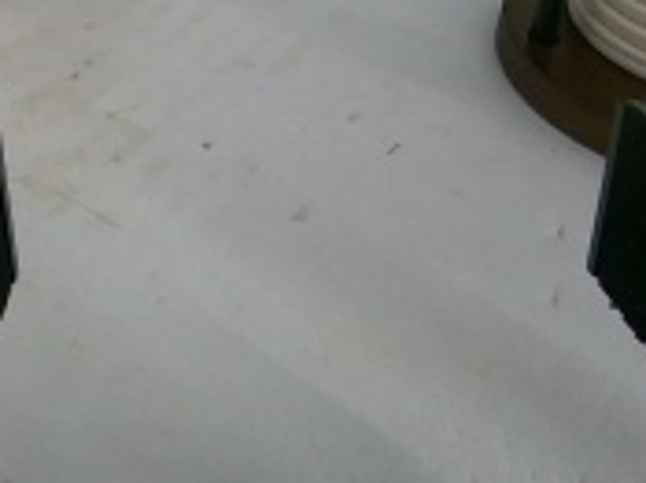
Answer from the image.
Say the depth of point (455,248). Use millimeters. approx. 173 mm
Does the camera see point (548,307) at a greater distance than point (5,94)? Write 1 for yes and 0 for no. 0
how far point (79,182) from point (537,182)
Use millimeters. approx. 105 mm
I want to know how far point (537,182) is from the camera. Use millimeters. approx. 190 mm
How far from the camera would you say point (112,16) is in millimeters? approx. 229 mm
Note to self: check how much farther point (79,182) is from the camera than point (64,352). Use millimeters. approx. 32 mm
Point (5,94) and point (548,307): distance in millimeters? approx. 141 mm
